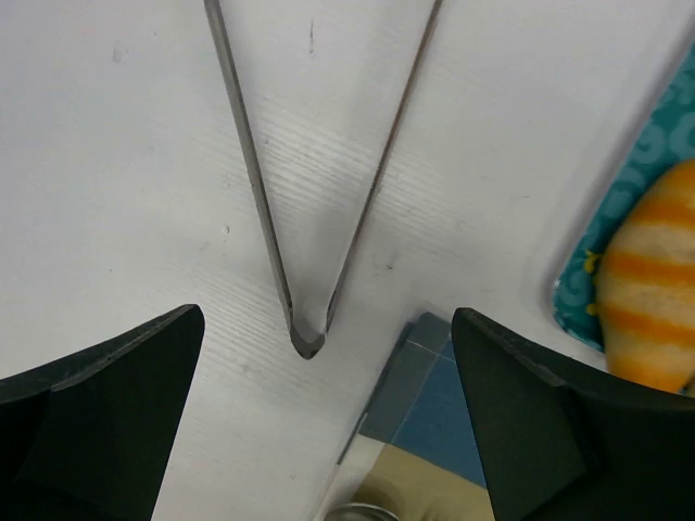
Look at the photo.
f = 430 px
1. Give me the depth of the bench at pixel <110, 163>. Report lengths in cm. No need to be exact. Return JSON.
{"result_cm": 24}
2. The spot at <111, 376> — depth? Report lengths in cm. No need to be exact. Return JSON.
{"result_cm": 9}
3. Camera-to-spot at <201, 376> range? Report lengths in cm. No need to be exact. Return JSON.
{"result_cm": 26}
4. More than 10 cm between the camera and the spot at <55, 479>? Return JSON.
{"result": false}
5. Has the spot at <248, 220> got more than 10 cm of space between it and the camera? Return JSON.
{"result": true}
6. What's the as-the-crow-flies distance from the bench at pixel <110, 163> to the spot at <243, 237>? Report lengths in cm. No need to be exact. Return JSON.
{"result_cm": 9}
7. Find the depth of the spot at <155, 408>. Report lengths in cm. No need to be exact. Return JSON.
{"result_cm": 11}
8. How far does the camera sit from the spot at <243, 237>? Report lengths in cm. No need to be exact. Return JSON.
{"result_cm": 25}
